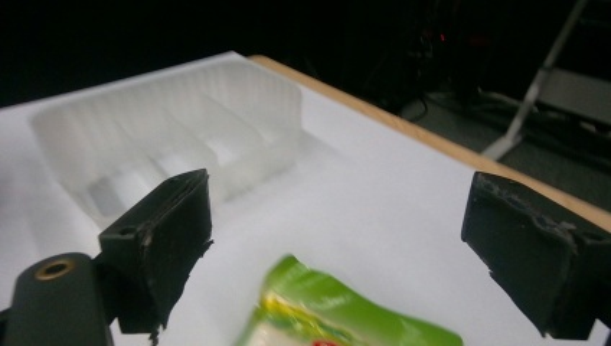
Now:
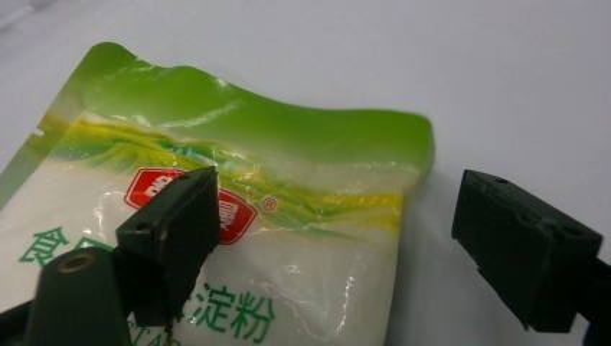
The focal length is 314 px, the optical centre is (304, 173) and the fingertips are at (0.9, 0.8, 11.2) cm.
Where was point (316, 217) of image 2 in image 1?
out of view
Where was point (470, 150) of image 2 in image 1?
out of view
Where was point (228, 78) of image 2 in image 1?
[343, 280]
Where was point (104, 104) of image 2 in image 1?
[284, 290]
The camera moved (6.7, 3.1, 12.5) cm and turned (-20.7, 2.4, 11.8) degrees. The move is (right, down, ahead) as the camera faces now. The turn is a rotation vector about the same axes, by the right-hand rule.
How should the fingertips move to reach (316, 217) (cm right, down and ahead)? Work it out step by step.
Same point in image 1: out of view, so can't triangulate
Depth by eye ≈ 10.0 cm
Right of the camera = (x - centre x) · depth / focal length = (316 - 304) · 10.0 / 314 = 0.4 cm
Down from the camera = (y - centre y) · depth / focal length = (217 - 173) · 10.0 / 314 = 1.4 cm
From the fingertips = (right, down, depth) - fingertips = (0.4, 1.4, 10.0) - (0.9, 0.8, 11.2) = (-0.5, 0.6, -1.2) cm
Between the fingers? yes
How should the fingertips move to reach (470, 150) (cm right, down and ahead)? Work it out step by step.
Same point in image 1: out of view, so can't triangulate
Depth by eye ≈ 12.7 cm
Right of the camera = (x - centre x) · depth / focal length = (470 - 304) · 12.7 / 314 = 6.7 cm
Down from the camera = (y - centre y) · depth / focal length = (150 - 173) · 12.7 / 314 = -0.9 cm
From the fingertips = (right, down, depth) - fingertips = (6.7, -0.9, 12.7) - (0.9, 0.8, 11.2) = (5.8, -1.7, 1.5) cm
Between the fingers? no
